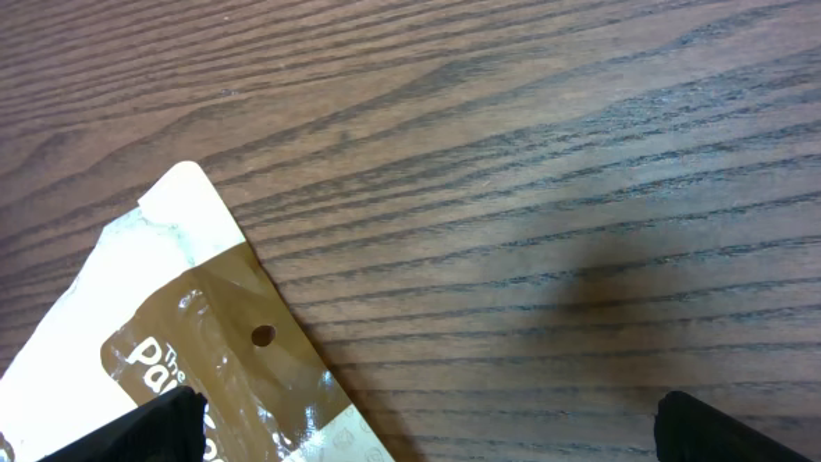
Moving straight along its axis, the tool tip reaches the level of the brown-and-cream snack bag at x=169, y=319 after 0.053 meters.
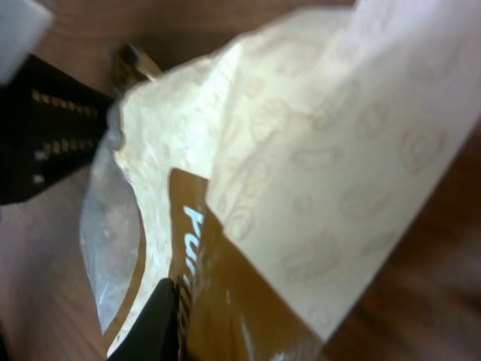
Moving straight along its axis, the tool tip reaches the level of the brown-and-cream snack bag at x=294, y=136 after 0.061 meters.
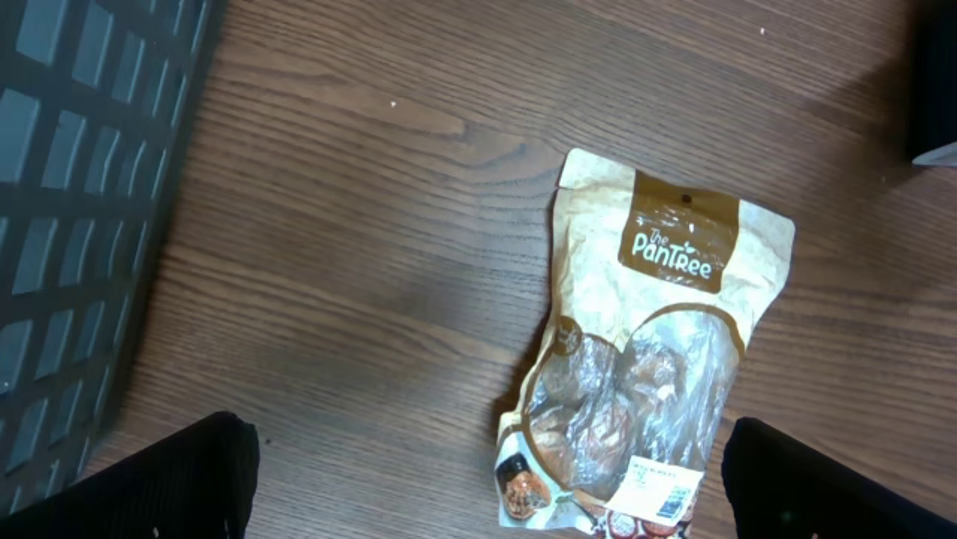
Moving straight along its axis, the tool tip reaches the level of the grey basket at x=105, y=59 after 0.118 meters.
